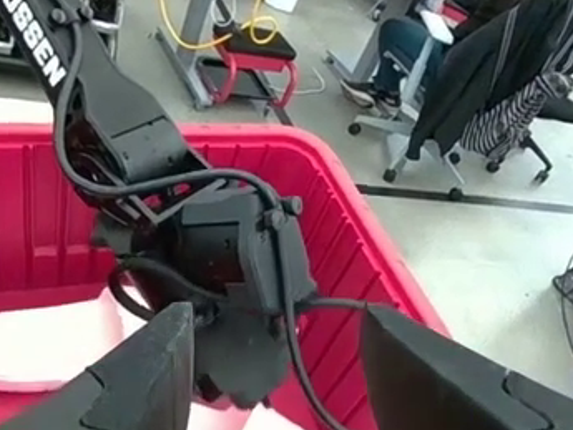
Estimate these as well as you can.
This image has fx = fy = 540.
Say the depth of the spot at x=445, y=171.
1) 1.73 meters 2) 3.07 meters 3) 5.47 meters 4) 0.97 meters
2) 3.07 meters
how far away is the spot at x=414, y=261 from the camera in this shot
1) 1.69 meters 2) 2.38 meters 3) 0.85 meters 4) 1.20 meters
2) 2.38 meters
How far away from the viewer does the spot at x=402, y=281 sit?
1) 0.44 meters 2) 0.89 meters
1) 0.44 meters
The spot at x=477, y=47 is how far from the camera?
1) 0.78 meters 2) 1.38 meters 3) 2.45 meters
3) 2.45 meters
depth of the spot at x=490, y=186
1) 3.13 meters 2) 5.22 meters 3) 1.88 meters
1) 3.13 meters
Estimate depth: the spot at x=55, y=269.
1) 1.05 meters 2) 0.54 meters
2) 0.54 meters
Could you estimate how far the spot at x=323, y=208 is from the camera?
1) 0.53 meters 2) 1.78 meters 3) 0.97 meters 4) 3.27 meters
1) 0.53 meters
